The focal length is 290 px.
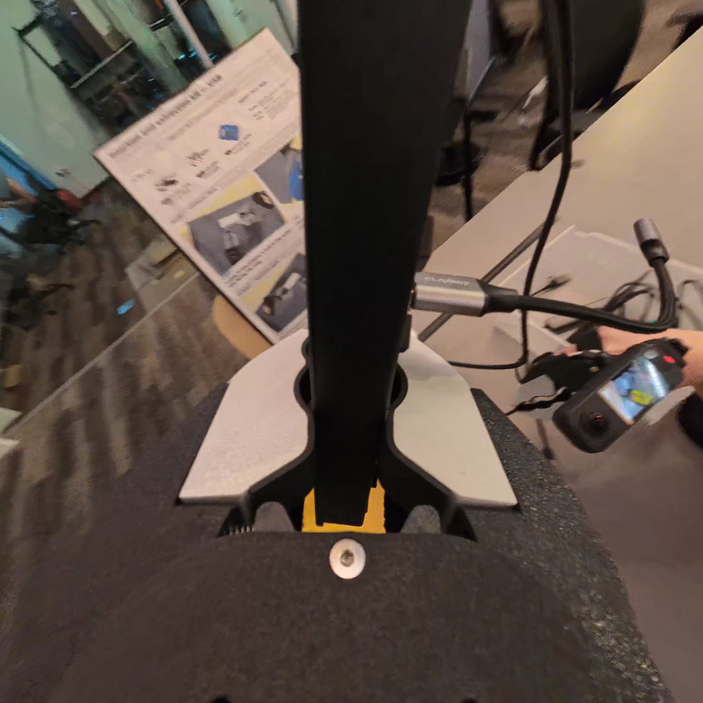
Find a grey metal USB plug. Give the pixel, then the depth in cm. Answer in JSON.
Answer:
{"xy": [449, 293], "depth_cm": 10.1}

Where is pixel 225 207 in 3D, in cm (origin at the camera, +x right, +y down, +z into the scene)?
(-17.3, -19.7, 40.4)

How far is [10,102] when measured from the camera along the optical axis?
4144 millimetres

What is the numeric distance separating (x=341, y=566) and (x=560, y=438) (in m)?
0.564

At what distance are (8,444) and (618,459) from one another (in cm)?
362.5

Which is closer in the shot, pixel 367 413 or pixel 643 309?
pixel 367 413

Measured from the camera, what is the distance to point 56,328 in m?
3.155

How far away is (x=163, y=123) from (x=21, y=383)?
3.858 meters

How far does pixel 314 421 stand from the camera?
0.086 meters

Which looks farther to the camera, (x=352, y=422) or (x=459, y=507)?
(x=352, y=422)

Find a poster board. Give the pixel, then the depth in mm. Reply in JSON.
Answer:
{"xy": [213, 182], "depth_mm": 398}

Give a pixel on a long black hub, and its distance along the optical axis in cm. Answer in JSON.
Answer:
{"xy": [372, 190], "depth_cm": 5.2}

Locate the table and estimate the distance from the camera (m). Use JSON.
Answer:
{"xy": [627, 133], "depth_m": 0.775}

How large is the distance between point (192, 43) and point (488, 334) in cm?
391.3

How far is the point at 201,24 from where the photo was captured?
4111mm

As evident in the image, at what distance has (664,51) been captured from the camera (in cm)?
184.3

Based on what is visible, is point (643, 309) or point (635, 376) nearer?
point (635, 376)

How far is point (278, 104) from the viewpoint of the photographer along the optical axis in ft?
1.327

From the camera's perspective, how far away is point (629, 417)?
0.823 feet

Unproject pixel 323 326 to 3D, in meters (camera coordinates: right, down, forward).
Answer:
(-0.006, -0.006, 0.069)

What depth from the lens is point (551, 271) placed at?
61.5 centimetres
